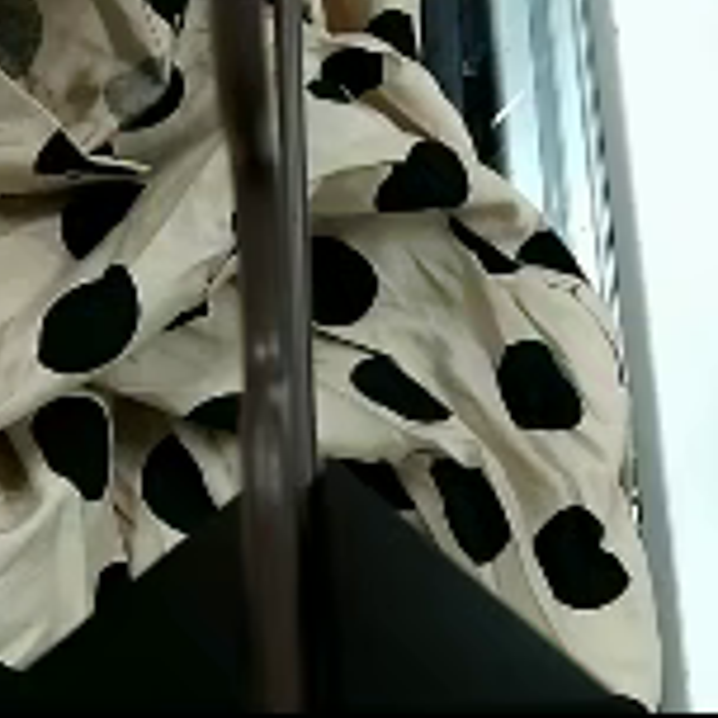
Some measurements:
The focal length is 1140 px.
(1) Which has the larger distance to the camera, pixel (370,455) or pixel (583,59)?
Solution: pixel (583,59)
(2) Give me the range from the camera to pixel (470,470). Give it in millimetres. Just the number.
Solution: 277
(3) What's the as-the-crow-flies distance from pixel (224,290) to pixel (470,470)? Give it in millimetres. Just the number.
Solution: 73
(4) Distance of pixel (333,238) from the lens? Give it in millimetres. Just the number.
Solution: 285
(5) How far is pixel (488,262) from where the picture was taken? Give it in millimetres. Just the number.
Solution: 297
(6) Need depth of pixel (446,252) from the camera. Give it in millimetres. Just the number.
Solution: 293
